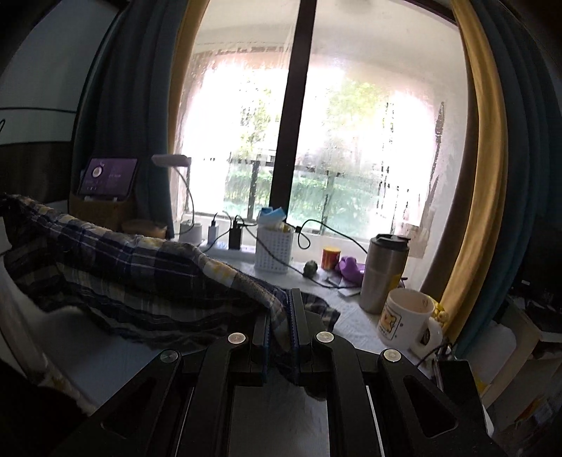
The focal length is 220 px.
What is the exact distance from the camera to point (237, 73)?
64.1 centimetres

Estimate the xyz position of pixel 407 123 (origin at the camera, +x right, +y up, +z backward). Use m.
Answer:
(0.449, 0.403, -0.574)

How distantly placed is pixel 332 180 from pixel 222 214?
0.386m

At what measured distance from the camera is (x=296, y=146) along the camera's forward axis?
648mm

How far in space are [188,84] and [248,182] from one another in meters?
0.486

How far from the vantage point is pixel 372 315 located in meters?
0.415

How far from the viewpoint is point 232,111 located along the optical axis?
684mm

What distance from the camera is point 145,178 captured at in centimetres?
67.7

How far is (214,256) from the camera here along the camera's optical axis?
25.81 inches

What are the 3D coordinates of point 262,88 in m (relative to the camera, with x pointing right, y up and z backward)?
(-0.057, 0.551, -0.651)

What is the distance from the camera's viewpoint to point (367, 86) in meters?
0.564

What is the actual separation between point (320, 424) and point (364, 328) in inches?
9.03

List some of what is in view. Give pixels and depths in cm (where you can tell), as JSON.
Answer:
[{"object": "white tabletop", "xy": [116, 355], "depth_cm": 20.0}, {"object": "white mug", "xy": [404, 320], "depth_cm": 29.6}, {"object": "plaid pants", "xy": [141, 267]}, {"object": "steel tumbler", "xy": [385, 274], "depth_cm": 39.6}]

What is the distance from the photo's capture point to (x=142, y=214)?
0.702m

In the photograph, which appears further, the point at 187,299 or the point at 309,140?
the point at 309,140

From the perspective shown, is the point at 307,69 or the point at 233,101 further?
the point at 233,101

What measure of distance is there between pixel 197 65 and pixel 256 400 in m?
1.032

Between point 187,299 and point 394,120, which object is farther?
point 394,120
